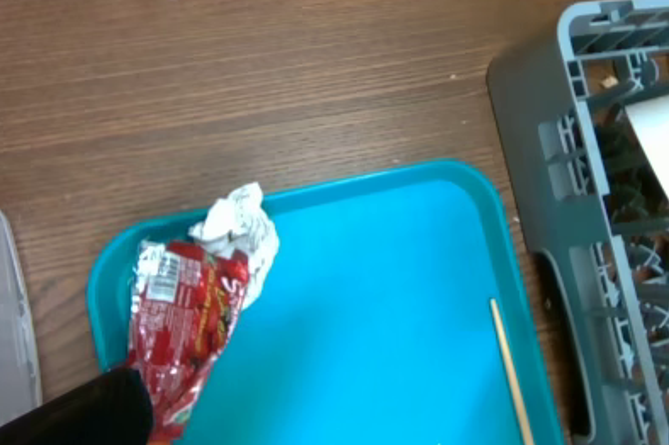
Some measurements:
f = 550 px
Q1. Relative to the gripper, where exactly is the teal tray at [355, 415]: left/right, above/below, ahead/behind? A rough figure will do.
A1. 42 mm left, then 245 mm down, then 224 mm forward.

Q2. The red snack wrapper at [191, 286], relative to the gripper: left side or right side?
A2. Left.

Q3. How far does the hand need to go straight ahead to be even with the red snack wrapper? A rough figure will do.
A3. 223 mm.

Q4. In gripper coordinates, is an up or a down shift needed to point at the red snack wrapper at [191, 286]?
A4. Down.

